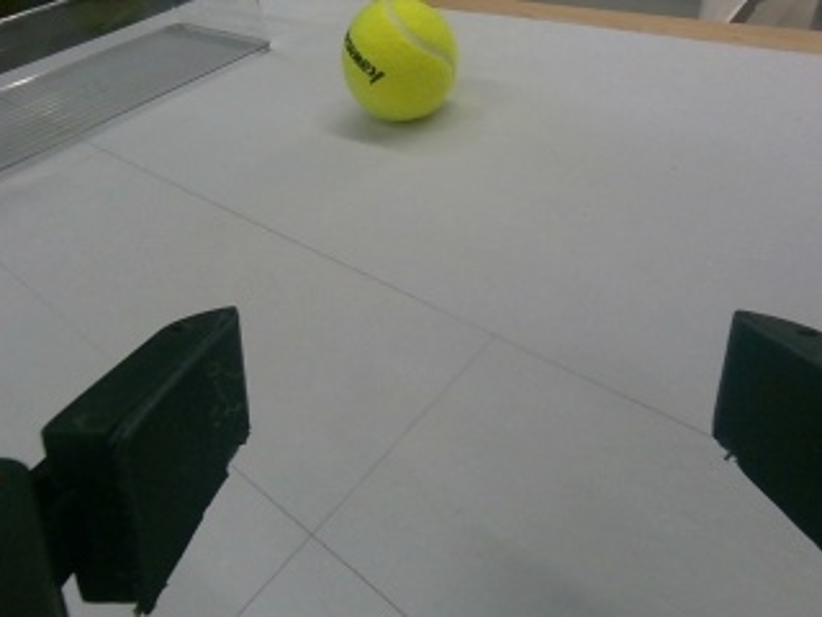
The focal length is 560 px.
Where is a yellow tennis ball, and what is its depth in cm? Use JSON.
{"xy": [399, 60], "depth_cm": 29.9}
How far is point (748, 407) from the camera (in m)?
0.09
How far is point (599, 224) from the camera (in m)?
0.25
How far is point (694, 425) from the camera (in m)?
0.17
